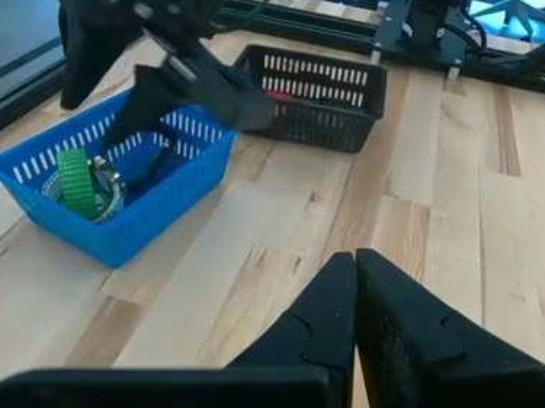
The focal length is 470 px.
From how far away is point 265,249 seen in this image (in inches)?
14.34

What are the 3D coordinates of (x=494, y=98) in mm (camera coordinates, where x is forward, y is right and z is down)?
(574, 285, -136)

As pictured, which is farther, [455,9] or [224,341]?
[455,9]

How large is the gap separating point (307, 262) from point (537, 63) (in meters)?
0.46

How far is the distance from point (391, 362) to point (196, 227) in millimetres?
314

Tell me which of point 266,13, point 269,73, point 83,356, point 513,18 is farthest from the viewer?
point 513,18

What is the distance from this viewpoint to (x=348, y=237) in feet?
1.24

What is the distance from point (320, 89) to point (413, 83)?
0.483 feet

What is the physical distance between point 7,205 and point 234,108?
0.763 ft

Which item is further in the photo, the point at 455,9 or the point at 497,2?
the point at 497,2

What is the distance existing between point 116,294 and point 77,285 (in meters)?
0.03

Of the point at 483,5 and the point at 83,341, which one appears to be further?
the point at 483,5

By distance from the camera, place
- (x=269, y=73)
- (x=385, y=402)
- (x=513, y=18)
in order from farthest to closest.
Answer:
(x=513, y=18) > (x=269, y=73) > (x=385, y=402)

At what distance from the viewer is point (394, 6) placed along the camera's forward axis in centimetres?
70.0

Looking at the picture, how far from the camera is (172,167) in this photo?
425 millimetres

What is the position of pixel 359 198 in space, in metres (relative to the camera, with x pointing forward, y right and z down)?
(0.414, 0.078, -0.005)

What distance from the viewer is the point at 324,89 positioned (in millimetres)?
517

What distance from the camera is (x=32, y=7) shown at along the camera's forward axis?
282.4 cm

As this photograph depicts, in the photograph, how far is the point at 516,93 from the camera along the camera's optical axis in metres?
0.58

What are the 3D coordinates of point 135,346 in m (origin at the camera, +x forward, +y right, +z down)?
(0.299, -0.083, 0.087)

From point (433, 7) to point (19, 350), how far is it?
577 millimetres

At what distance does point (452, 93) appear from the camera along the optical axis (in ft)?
1.88

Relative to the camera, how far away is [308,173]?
43.7cm
